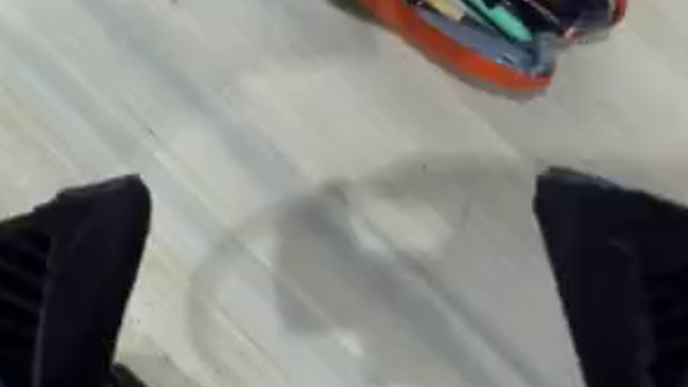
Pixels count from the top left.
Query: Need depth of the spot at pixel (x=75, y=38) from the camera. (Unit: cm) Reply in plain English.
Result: The camera is 47.5 cm from the spot at pixel (x=75, y=38).
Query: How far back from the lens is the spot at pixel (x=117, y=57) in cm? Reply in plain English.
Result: About 47.5 cm from the camera.
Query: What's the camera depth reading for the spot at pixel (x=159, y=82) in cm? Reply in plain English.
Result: Close to 47.5 cm.
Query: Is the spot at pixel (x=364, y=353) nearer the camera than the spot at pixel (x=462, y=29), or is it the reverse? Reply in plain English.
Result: It looks like the spot at pixel (x=462, y=29) is nearer.
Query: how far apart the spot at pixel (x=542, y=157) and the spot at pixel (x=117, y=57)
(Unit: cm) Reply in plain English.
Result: It's about 24.3 cm.
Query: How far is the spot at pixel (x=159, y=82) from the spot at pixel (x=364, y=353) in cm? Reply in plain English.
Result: Just about 19.1 cm.
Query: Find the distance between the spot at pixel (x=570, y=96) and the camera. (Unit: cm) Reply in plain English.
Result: Close to 46.6 cm.
